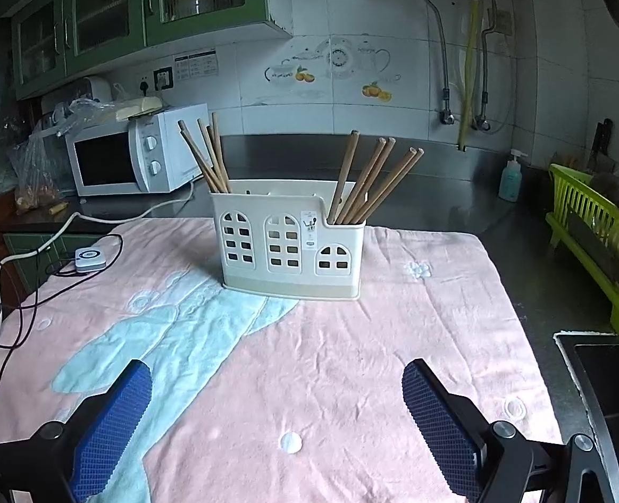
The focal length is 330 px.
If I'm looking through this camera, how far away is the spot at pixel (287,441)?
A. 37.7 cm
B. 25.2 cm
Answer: B
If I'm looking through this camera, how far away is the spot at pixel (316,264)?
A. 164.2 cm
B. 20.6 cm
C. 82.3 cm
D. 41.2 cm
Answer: D
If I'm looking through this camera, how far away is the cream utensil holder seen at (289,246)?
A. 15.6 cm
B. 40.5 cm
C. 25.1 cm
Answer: B
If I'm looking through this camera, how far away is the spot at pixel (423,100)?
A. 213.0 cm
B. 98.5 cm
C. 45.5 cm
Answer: B
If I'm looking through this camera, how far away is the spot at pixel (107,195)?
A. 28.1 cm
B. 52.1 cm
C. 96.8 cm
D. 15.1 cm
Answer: C
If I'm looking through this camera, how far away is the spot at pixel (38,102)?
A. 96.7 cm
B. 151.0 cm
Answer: A
